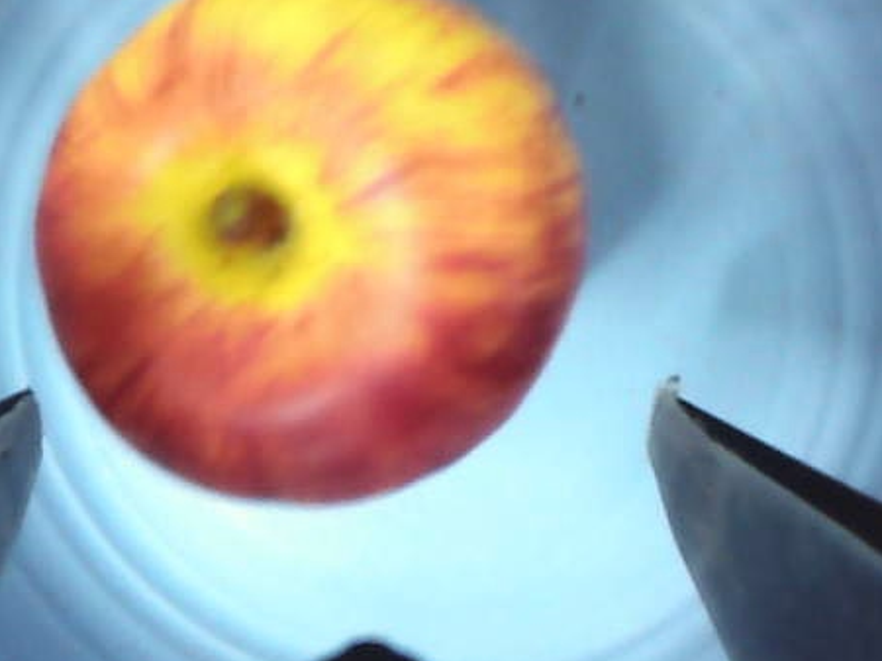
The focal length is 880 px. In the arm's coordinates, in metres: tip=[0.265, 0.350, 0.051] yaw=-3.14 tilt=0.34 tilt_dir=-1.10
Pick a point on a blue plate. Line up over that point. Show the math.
Blue plate: at (743, 20)
Spot straight below the gripper: (356, 415)
Offset right in the image ≈ 0.058 m
Offset up in the image ≈ 0.061 m
Image right, in the arm's axes = (cos(yaw), sin(yaw)) = (cos(-3.14), sin(-3.14)) = (-1.000, -0.002)
Image up, in the arm's axes = (-sin(yaw), cos(yaw)) = (0.002, -1.000)
Move = offset right × image right + offset up × image up = 0.058 × (-1.000, -0.002) + 0.061 × (0.002, -1.000) = (-0.058, -0.061) m
Target = tip + move = (0.265, 0.350) + (-0.058, -0.061) = (0.207, 0.289) m
Length of the move = √((-0.058)² + (-0.061)²) = 0.084 m
Already lined up (within 0.02 m)? 0.084 ≥ 0.02, so no
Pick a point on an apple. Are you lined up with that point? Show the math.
Apple: at (312, 208)
Spot straight below the gripper: (356, 415)
Offset right in the image ≈ 0.000 m
Offset up in the image ≈ 0.032 m
Image right, in the arm's axes = (cos(yaw), sin(yaw)) = (cos(-3.14), sin(-3.14)) = (-1.000, -0.002)
Image up, in the arm's axes = (-sin(yaw), cos(yaw)) = (0.002, -1.000)
Move = offset right × image right + offset up × image up = 0.000 × (-1.000, -0.002) + 0.032 × (0.002, -1.000) = (0.000, -0.032) m
Target = tip + move = (0.265, 0.350) + (0.000, -0.032) = (0.265, 0.318) m
Length of the move = √(0.000² + (-0.032)²) = 0.032 m
Lined up (within 0.02 m)? 0.032 ≥ 0.02, so no
